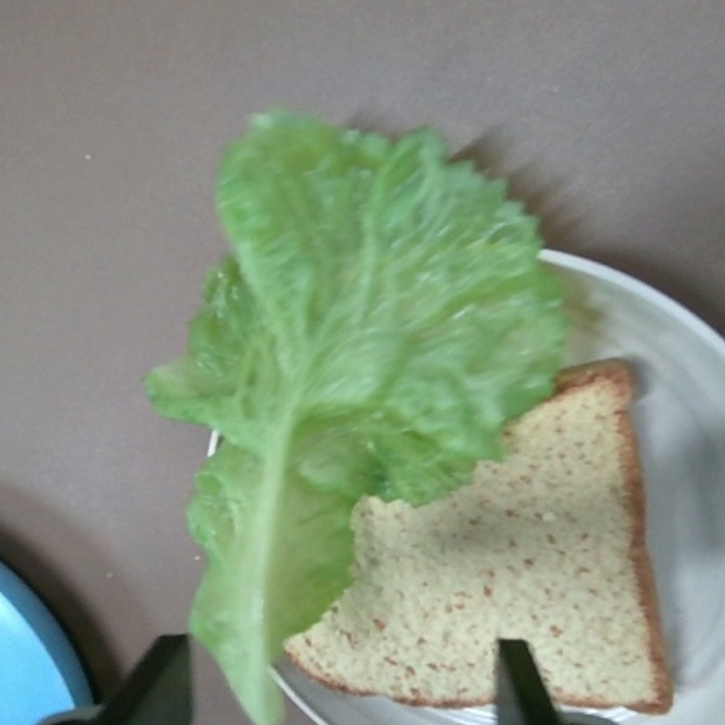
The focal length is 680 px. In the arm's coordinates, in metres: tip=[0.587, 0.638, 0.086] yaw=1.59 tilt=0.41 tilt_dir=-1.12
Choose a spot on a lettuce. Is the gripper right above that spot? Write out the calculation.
Lettuce: at (379, 323)
Where the gripper would land: (432, 547)
Error right in the image ≈ -0.011 m
Error up in the image ≈ 0.076 m
Image right, in the arm's axes = (cos(yaw), sin(yaw)) = (cos(1.59), sin(1.59)) = (-0.019, 1.000)
Image up, in the arm's axes = (-sin(yaw), cos(yaw)) = (-1.000, -0.019)
Move = error right * image right + error up * image up = -0.011 * (-0.019, 1.000) + 0.076 * (-1.000, -0.019) = (-0.076, -0.012) m
Goal = tip + move = (0.587, 0.638) + (-0.076, -0.012) = (0.511, 0.626) m
Distance to move = sqrt((-0.076)^2 + (-0.012)^2) = 0.077 m
Lined up (within 0.02 m)? 0.077 >= 0.02, so no
